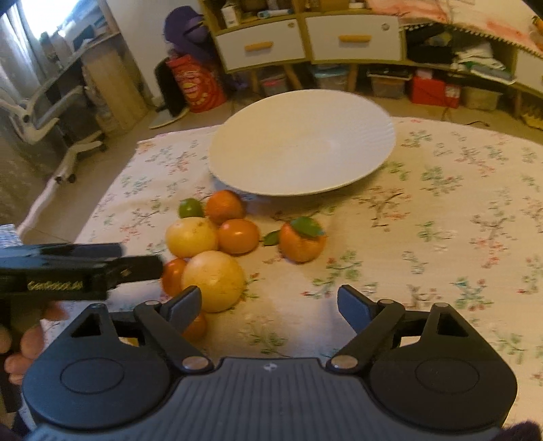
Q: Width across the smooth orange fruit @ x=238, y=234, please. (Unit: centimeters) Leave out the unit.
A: 3.7
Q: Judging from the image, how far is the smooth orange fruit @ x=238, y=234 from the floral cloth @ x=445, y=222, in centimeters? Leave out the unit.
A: 19.2
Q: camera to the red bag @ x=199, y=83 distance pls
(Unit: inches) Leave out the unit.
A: 43.7
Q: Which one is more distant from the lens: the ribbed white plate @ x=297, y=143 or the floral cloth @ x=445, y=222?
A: ribbed white plate
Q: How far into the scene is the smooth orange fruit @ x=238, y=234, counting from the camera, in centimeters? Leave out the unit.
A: 22.0
